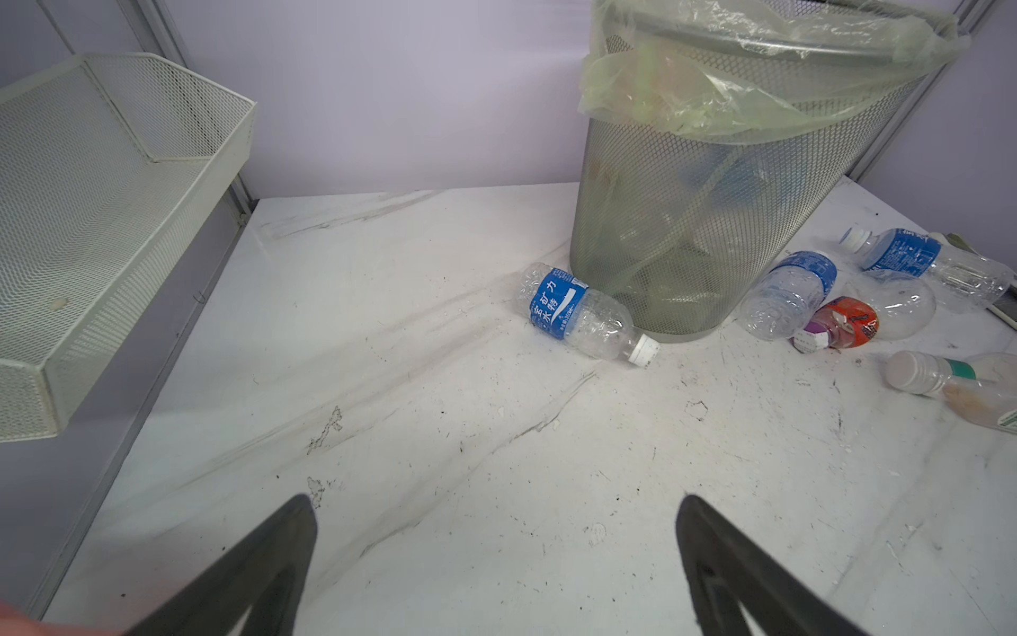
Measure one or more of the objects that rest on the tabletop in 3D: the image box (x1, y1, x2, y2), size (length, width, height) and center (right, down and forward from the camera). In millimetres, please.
- clear plastic bottle: [514, 263, 660, 367], [170, 55, 62], [76, 6, 405] mm

